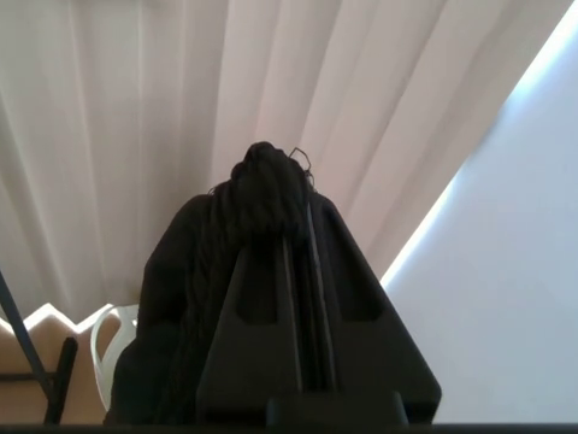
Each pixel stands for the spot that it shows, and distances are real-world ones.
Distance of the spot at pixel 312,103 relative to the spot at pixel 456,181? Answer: 484 mm.
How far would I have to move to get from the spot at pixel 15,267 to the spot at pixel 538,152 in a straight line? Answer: 1361 mm.
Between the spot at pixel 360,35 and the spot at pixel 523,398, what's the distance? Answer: 806 mm.
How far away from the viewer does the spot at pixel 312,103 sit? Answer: 852 mm.
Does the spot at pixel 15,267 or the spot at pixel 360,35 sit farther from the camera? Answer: The spot at pixel 15,267.
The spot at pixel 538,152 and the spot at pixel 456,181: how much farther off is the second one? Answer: 232 mm.
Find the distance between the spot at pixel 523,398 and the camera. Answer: 843 mm.
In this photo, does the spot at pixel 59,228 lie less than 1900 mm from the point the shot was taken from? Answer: Yes.
